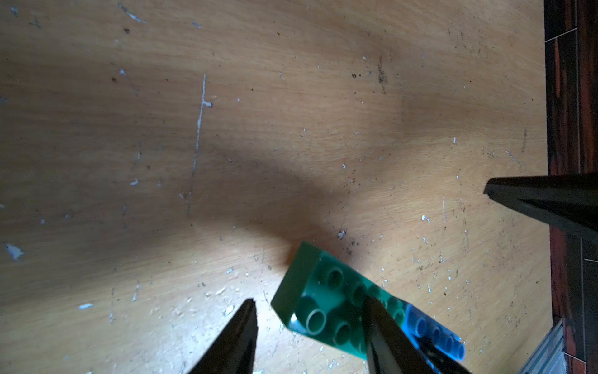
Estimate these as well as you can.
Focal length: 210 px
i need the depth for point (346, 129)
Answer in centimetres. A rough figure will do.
That's 19 cm.
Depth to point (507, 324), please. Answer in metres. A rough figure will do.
Around 0.36 m.
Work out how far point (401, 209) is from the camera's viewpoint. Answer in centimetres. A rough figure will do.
Roughly 23 cm.
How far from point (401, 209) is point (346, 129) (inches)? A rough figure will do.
Approximately 4 in.
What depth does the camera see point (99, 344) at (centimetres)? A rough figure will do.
Maybe 11 cm.
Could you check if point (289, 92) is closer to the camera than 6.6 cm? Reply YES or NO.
NO.
